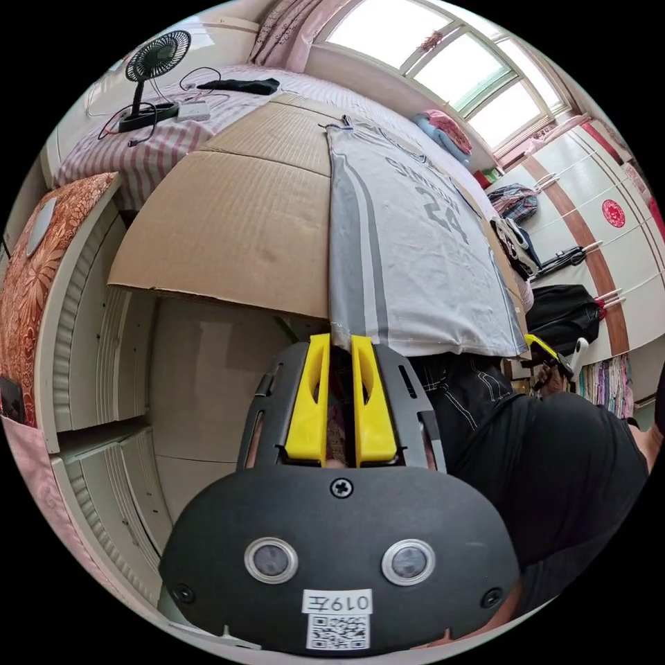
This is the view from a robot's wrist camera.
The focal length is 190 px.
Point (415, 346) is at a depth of 23.0 centimetres.
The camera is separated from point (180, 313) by 65.4 centimetres.
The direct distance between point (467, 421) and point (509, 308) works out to 45.2 centimetres.
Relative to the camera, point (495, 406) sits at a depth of 22.9 centimetres.
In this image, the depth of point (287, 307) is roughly 16.7 centimetres.
